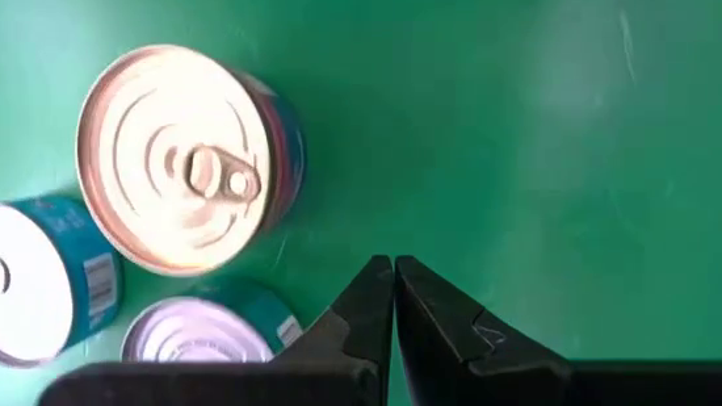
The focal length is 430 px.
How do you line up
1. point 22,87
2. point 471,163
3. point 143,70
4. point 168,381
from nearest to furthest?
1. point 168,381
2. point 143,70
3. point 471,163
4. point 22,87

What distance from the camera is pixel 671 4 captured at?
14.7 centimetres

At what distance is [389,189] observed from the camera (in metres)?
0.18

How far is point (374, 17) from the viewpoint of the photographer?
17.1 cm

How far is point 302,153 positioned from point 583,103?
0.11 m

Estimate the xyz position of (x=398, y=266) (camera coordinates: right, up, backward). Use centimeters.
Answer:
(0.8, -1.4, -9.7)

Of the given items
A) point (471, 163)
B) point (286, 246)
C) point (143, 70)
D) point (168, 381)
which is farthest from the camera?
point (286, 246)

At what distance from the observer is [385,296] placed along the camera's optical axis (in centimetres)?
8.0

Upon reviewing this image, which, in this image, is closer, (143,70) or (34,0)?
(143,70)

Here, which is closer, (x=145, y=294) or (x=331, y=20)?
(x=331, y=20)

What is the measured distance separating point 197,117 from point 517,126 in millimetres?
121

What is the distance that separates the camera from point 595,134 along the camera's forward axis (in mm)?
160

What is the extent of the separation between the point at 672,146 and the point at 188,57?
0.580ft

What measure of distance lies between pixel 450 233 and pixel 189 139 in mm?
110

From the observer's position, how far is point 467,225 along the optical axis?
178 millimetres

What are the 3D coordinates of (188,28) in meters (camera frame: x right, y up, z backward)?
(-0.079, 0.080, -0.192)

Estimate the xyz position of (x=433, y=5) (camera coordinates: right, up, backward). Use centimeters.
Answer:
(2.8, 7.7, -16.5)

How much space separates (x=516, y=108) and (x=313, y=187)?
9.1cm

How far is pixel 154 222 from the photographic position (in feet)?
0.54

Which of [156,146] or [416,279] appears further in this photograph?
[156,146]

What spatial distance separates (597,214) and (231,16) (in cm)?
17.4

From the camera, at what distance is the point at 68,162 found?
0.22 meters

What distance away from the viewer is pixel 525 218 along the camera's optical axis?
6.76 inches
